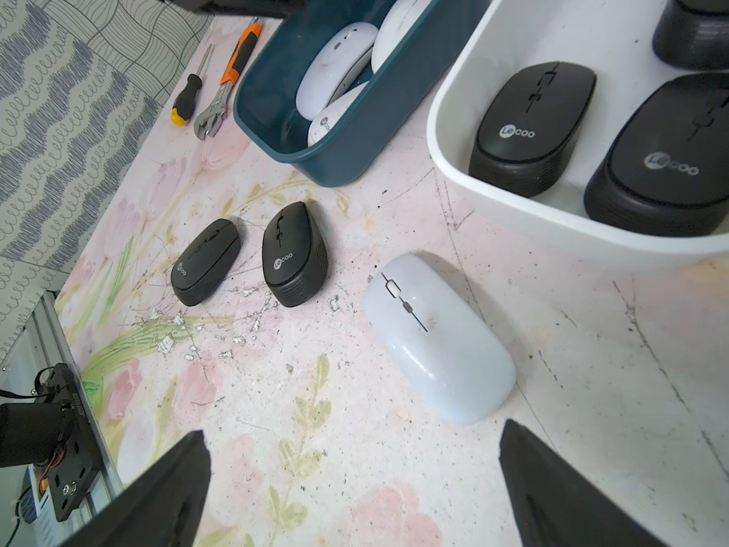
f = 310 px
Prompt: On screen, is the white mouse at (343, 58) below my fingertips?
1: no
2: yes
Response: 1

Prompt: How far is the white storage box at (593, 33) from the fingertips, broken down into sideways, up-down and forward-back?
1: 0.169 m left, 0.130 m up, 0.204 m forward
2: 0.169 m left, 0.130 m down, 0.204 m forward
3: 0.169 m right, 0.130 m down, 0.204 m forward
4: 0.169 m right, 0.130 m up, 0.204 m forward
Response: 4

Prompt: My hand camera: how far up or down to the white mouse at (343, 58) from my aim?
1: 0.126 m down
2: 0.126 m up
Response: 2

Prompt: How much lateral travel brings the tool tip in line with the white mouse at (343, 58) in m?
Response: 0.012 m left

